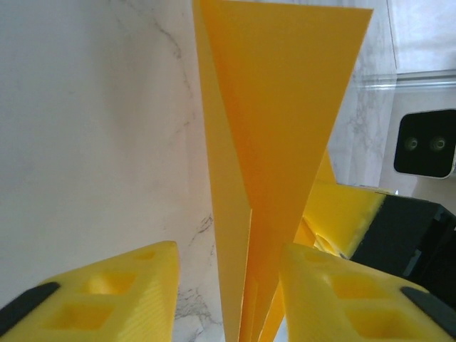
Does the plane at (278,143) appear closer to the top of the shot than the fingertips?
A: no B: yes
B
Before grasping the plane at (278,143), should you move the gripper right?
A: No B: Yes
B
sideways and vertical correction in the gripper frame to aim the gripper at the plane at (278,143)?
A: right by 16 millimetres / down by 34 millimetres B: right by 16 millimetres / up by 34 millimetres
B
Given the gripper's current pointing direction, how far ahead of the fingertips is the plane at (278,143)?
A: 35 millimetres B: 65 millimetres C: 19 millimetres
C
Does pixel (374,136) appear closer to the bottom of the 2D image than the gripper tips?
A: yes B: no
B
